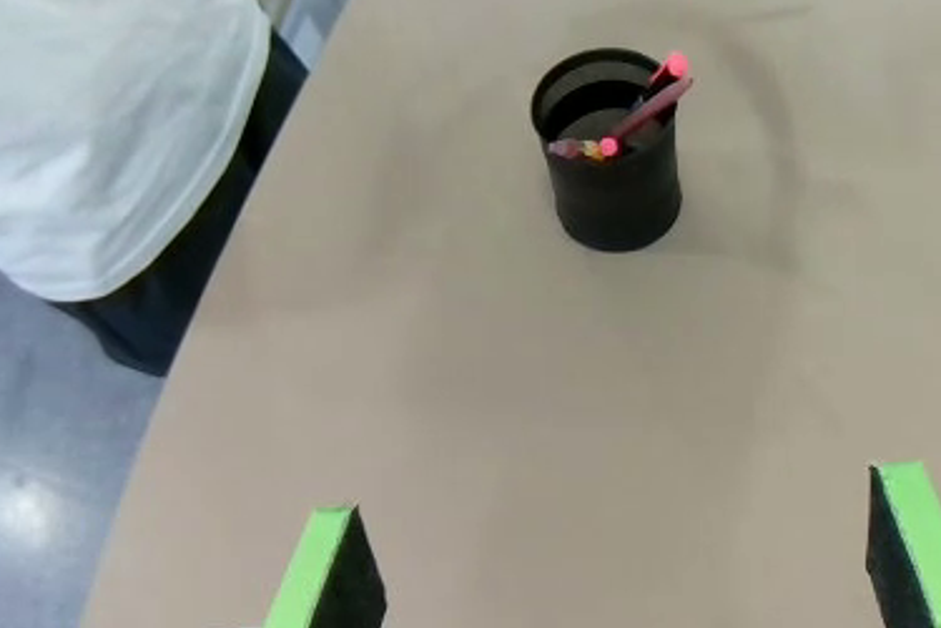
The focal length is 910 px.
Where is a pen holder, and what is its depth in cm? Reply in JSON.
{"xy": [621, 199], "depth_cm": 52.2}
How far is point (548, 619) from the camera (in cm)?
46.8
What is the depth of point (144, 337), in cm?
82.7
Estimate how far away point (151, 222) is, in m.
0.718
